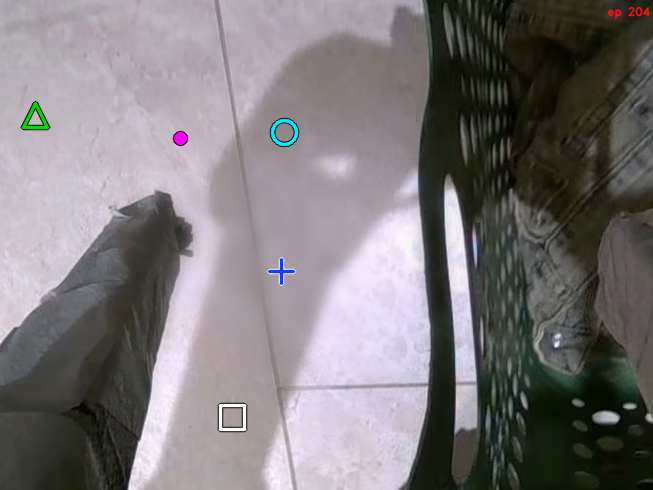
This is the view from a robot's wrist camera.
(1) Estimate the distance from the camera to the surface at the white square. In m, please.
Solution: Depth: 0.697 m.
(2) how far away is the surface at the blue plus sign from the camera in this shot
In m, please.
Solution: It's 0.655 m away.
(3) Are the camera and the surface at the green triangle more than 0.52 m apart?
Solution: Yes.
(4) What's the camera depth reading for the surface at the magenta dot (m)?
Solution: Roughly 0.652 m.
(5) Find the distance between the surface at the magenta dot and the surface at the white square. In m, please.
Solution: Looks like 0.282 m.
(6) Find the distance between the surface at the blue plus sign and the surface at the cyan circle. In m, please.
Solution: They're about 0.130 m apart.
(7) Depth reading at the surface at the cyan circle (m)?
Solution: Looks like 0.629 m.
